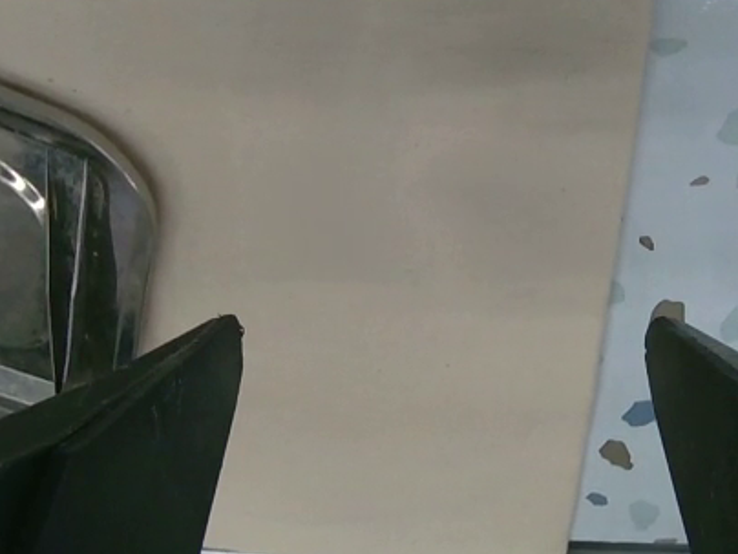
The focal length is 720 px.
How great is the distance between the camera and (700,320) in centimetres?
22.7

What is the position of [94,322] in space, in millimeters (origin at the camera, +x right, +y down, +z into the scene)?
(-99, 16, 273)

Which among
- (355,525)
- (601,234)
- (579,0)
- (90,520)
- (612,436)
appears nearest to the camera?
(90,520)

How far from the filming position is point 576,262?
0.721 ft

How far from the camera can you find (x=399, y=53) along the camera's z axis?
0.188 m

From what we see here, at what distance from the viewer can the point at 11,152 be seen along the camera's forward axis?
0.235 metres

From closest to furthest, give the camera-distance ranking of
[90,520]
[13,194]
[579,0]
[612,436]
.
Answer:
[90,520], [579,0], [13,194], [612,436]

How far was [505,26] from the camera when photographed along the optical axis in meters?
0.178

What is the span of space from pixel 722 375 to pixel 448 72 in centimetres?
11.5

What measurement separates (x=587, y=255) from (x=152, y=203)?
0.452ft

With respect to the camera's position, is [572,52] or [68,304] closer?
[572,52]

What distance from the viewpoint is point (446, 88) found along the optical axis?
0.630 feet

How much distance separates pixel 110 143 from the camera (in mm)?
225

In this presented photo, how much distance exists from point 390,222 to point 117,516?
5.46 inches

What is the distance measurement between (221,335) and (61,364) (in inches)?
7.00

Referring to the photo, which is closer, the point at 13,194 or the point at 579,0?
the point at 579,0

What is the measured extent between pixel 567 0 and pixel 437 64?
0.037 meters

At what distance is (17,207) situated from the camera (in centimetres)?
24.9

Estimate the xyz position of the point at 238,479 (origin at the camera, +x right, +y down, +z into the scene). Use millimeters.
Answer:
(-57, 89, 328)

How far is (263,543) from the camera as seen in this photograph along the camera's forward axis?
1.185 feet

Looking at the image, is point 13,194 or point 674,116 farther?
point 13,194

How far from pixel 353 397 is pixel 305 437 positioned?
3.4 cm

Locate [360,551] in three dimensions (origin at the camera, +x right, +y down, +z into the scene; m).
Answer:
(-0.003, 0.130, 0.349)
